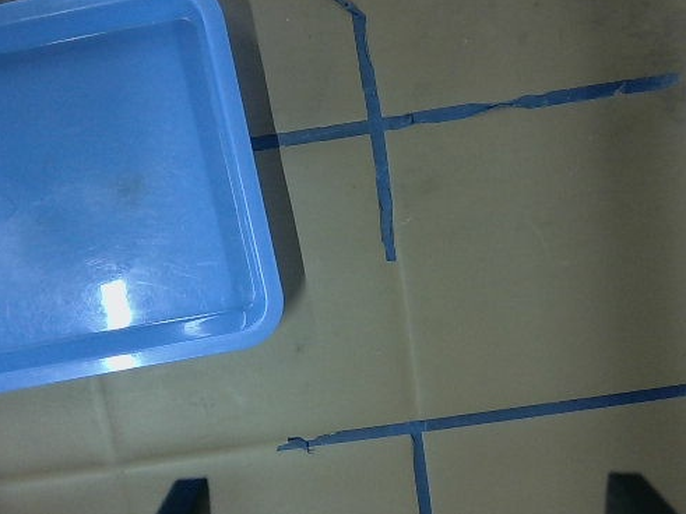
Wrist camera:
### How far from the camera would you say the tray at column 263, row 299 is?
0.480 metres or so.

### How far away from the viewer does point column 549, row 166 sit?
About 0.477 metres from the camera.

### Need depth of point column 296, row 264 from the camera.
Looks like 0.497 metres.

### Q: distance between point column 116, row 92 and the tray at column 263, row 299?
About 0.184 metres.

